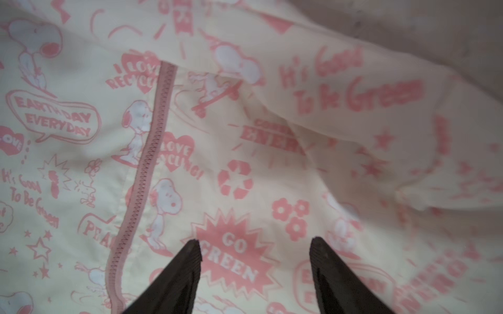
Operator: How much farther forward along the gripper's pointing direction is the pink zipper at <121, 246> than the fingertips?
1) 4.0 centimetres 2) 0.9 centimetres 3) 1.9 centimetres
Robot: 1)
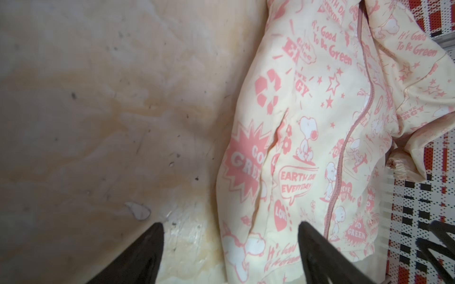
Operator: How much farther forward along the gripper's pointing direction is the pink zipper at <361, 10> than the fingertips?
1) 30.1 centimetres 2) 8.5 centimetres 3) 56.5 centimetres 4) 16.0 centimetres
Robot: 1)
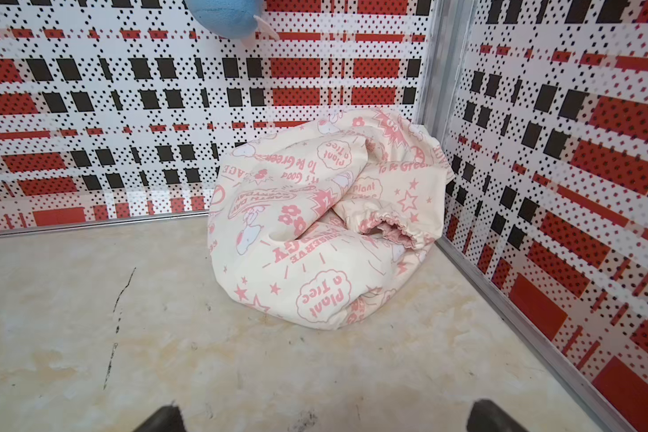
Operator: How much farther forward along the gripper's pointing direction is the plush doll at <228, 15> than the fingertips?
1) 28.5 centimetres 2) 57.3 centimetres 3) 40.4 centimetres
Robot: 1)
